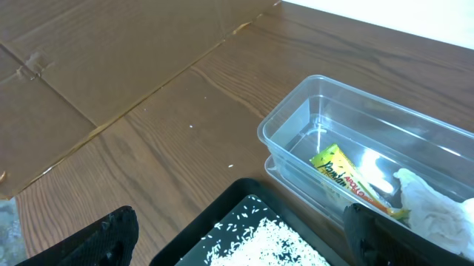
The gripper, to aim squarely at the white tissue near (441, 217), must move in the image down.
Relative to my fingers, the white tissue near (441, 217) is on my right.
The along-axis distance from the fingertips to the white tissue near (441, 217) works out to 12.7 cm.
